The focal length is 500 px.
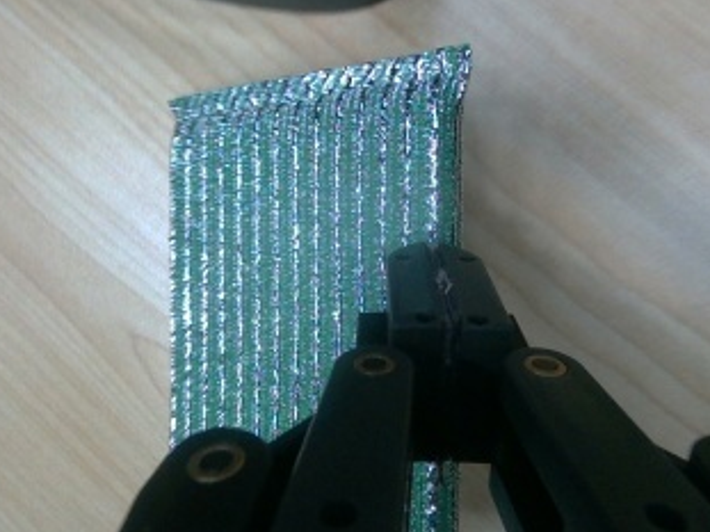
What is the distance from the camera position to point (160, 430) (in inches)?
6.43

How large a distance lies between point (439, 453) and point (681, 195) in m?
0.107

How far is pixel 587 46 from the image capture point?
0.452 feet

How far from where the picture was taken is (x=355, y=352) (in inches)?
3.05

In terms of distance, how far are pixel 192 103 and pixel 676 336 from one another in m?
0.150

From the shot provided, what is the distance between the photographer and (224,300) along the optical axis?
0.140 m

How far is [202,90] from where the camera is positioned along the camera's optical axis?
0.159 m

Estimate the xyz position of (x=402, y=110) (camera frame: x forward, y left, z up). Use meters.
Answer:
(0.120, -0.012, 0.038)

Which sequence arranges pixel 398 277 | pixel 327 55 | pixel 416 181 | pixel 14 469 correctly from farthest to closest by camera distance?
1. pixel 14 469
2. pixel 327 55
3. pixel 416 181
4. pixel 398 277

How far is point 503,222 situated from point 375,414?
0.311 feet

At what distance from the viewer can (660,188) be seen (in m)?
0.135

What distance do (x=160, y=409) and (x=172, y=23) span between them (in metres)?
0.124

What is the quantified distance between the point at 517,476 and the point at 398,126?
3.29 inches

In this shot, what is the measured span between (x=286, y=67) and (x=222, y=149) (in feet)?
0.121

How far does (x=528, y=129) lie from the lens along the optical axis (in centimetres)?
14.1

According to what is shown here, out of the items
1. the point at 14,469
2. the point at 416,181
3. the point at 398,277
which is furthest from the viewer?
the point at 14,469

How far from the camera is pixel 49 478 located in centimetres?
17.1

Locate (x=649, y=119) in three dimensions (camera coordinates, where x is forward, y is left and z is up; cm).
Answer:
(13.5, -8.3, 4.1)

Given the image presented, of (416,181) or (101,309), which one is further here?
(101,309)

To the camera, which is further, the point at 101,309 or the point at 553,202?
the point at 101,309

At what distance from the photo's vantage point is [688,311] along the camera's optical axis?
134 millimetres

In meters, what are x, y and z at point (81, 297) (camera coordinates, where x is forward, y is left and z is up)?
(0.168, 0.090, -0.010)
